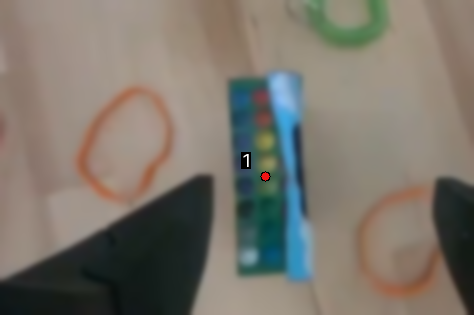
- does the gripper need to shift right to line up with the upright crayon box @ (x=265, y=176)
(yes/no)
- no
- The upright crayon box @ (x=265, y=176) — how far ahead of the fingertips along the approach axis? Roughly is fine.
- I'd say 0.04 m.
